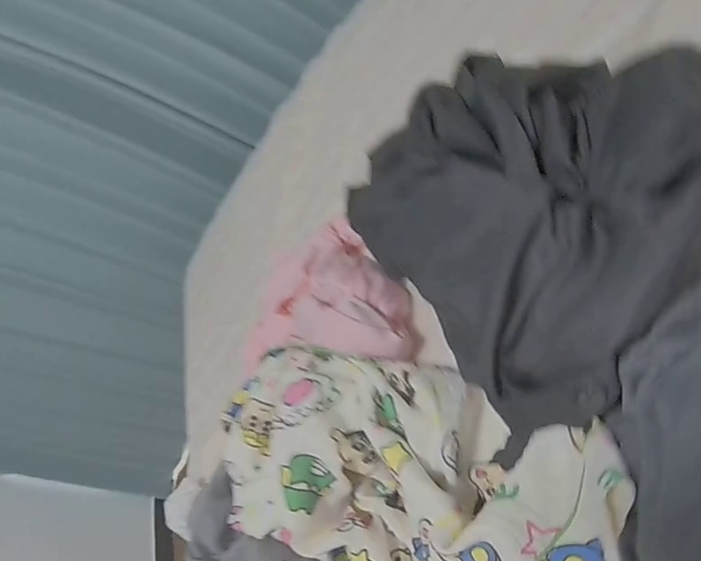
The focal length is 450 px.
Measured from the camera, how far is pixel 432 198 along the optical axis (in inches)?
10.61

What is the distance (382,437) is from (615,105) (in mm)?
239

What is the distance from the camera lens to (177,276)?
60.38 inches

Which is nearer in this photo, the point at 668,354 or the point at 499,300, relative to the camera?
the point at 668,354

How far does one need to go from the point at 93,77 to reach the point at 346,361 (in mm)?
1216

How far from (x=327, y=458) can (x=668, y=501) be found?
21.5 cm

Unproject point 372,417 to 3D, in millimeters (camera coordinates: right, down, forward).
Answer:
(14, 88, 286)

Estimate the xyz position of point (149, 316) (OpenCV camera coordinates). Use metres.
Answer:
(-0.717, 0.102, 1.575)

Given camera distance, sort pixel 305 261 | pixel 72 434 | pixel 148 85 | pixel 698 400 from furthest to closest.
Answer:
pixel 72 434 → pixel 148 85 → pixel 305 261 → pixel 698 400

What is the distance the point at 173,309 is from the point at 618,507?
5.320 ft

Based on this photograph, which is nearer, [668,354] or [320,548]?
[668,354]

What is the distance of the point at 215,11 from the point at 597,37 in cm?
111.7

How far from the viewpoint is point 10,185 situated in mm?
1192

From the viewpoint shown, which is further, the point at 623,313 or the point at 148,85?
the point at 148,85

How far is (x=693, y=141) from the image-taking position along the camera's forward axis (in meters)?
0.174

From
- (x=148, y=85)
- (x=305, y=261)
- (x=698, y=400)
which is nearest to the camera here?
(x=698, y=400)

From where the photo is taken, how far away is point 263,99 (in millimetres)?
1323

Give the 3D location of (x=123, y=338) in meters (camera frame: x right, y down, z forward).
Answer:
(-0.835, 0.177, 1.582)

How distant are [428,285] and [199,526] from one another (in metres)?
0.307

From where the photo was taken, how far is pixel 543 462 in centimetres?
20.8

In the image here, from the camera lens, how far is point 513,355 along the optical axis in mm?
203

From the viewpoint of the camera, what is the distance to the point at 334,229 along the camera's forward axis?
50.7 centimetres

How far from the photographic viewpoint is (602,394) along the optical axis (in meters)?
0.172
